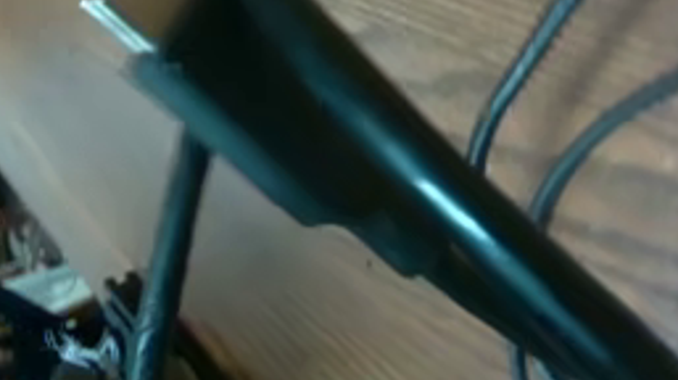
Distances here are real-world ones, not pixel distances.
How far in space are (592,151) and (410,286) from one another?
0.289 feet

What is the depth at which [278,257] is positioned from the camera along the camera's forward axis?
35.8 centimetres

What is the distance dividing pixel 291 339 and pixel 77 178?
236 millimetres

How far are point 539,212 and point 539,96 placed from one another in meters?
0.031

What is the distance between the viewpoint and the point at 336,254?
1.064 feet

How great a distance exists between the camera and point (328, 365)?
34.8cm

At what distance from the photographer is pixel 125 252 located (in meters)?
0.498

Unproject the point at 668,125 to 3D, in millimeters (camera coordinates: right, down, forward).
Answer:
(71, -15, 210)

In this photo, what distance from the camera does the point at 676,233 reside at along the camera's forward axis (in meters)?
0.217

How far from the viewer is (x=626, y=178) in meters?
0.222

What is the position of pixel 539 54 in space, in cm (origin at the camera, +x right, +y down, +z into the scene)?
(4.9, -3.5, 23.1)

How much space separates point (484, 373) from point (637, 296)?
6.3cm

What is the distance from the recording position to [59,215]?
585mm

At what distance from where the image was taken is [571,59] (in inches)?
8.86

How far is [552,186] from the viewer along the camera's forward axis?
0.785 ft

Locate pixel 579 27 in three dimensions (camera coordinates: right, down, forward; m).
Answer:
(0.056, -0.040, 0.220)
